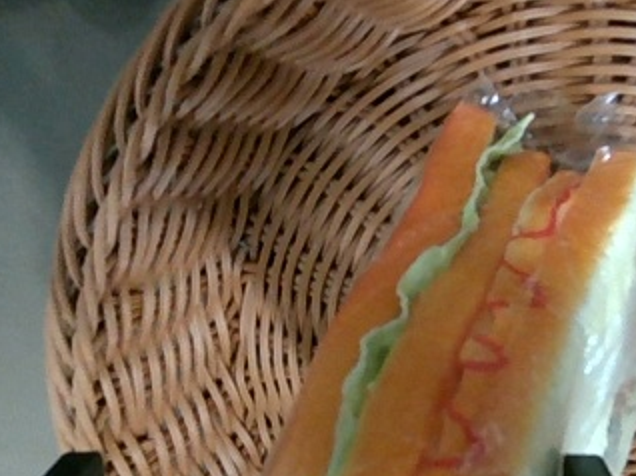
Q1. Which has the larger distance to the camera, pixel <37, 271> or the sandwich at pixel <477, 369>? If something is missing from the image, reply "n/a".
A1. pixel <37, 271>

